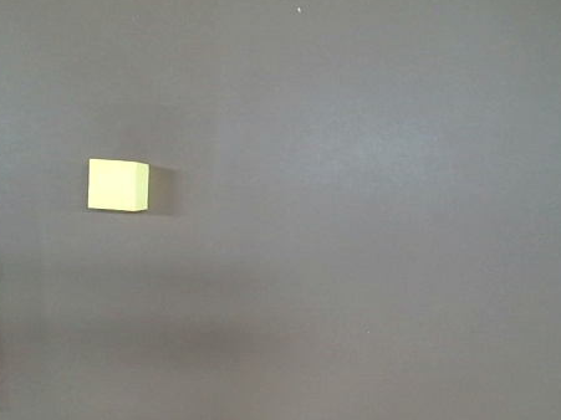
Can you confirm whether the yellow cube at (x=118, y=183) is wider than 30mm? Yes
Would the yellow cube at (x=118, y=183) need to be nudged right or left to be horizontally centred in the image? Right
